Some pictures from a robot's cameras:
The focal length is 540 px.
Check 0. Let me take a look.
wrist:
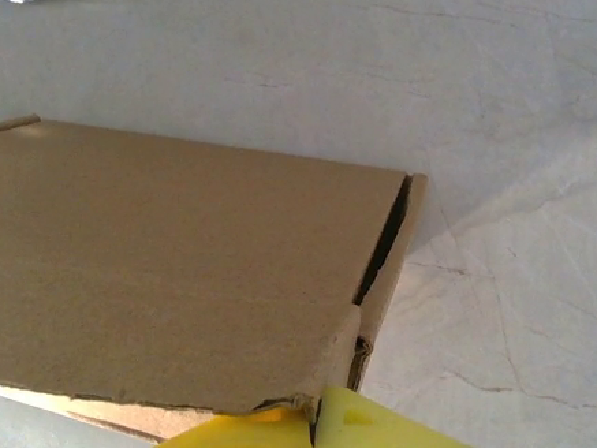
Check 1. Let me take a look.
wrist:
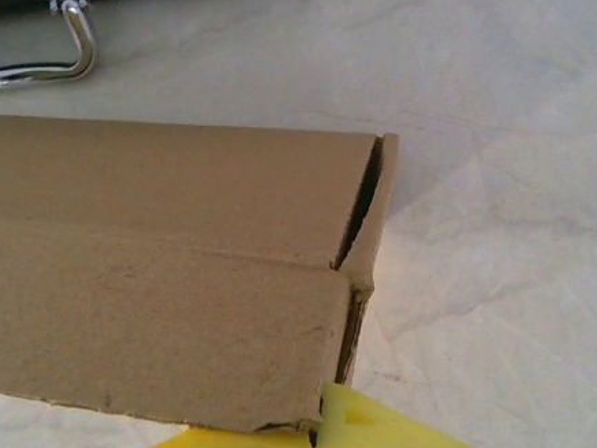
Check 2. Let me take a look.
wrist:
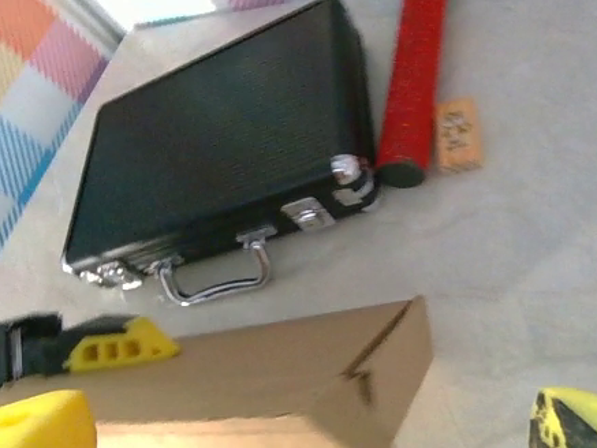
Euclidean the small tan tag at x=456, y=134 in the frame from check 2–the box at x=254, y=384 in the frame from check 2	25.8 cm
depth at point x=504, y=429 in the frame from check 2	30.6 cm
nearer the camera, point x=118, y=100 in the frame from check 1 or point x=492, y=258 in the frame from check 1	point x=492, y=258 in the frame from check 1
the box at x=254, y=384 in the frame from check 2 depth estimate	22.7 cm
